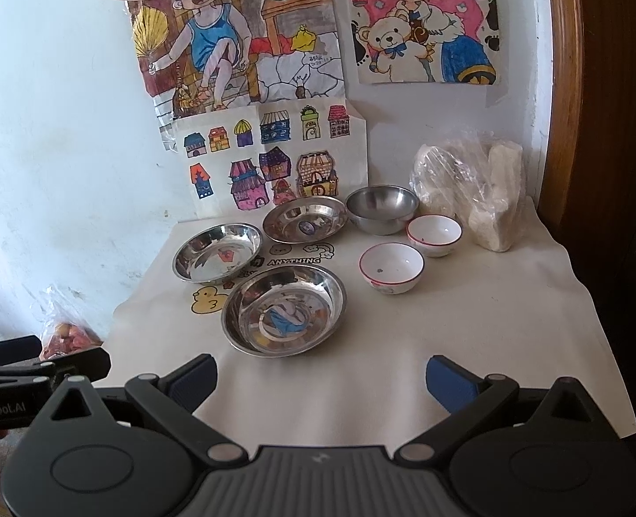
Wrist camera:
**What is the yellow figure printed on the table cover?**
A duck

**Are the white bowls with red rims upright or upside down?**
They are upright.

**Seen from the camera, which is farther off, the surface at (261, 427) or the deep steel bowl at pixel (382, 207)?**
the deep steel bowl at pixel (382, 207)

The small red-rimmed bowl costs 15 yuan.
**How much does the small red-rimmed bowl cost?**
It costs 15 yuan.

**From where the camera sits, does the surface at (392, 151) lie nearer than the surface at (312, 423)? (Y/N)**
N

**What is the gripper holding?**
The gripper isn't holding anything.

